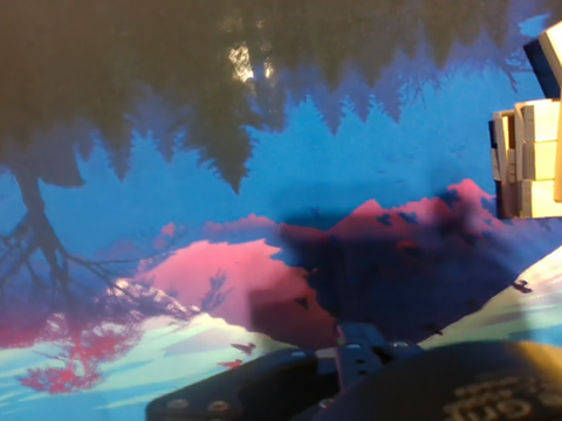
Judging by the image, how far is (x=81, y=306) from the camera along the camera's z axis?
42.7cm

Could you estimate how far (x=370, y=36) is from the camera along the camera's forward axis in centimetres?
40.2

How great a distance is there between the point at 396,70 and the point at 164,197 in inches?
8.02

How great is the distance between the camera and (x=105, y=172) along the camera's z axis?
410 mm

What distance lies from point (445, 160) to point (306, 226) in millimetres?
120

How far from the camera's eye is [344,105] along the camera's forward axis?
41.0 centimetres

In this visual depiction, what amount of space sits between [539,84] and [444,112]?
0.244 feet

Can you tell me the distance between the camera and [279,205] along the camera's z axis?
0.42 metres

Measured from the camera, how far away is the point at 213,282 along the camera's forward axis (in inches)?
16.78

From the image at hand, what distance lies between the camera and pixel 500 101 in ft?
1.35

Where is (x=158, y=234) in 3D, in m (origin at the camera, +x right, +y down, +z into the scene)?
(-0.098, 0.019, 0.419)

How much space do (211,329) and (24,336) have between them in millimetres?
153

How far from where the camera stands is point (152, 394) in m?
0.44

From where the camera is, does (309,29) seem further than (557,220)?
No

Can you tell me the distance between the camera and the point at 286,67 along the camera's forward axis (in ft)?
1.32

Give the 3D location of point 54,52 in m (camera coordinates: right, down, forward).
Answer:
(-0.169, -0.118, 0.394)

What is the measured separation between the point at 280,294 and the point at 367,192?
107 millimetres

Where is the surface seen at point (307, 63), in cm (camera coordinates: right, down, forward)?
(2.0, -11.2, 40.4)

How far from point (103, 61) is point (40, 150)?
84mm

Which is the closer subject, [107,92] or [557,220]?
[107,92]
